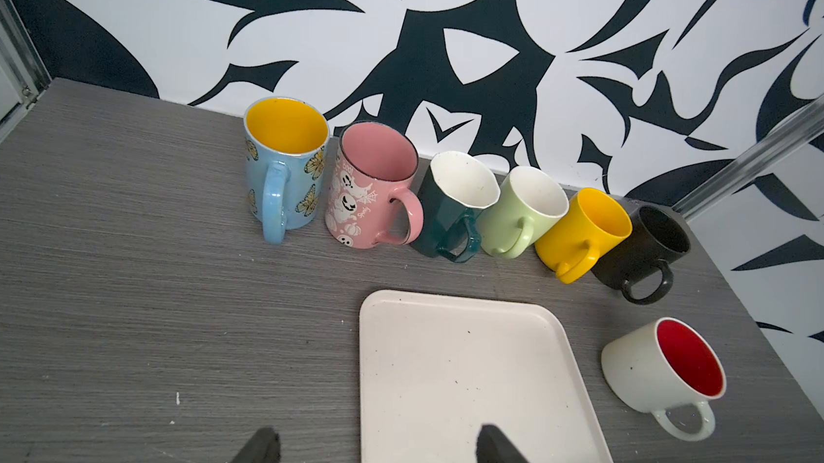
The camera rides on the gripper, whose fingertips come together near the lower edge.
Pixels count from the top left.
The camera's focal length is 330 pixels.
(1) Could you estimate how far the pale green ceramic mug is from the fingertips of the gripper in inches?
Solution: Approximately 16.9 inches.
(2) Does the TCP fall short of the handle at column 702, row 405 after 13 inches along its heading? Answer yes or no.
Solution: No.
